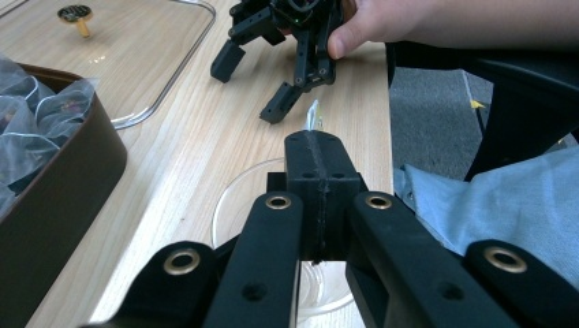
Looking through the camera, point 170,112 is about 28.5 centimeters away.
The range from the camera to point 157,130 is 27.0 centimeters.
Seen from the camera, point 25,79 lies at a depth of 20.4 centimeters.
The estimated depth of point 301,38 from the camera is 26.1 centimeters.
